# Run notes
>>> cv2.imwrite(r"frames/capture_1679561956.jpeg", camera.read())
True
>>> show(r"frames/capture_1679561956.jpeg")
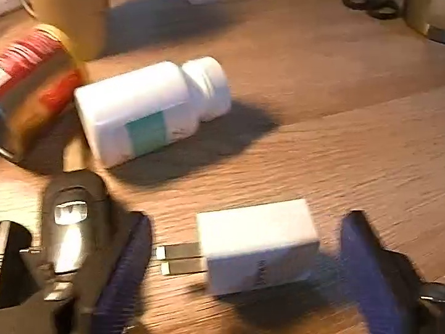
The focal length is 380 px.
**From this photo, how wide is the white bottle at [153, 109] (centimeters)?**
4.0 centimetres

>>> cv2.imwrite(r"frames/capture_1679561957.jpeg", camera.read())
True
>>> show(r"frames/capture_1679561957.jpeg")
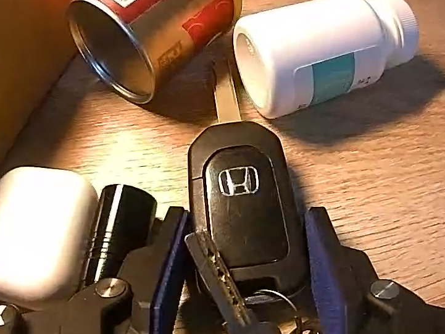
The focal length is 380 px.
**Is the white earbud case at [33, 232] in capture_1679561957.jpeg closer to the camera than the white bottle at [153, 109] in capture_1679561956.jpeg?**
Yes

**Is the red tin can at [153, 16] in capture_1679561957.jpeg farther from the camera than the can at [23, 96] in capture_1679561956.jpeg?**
No

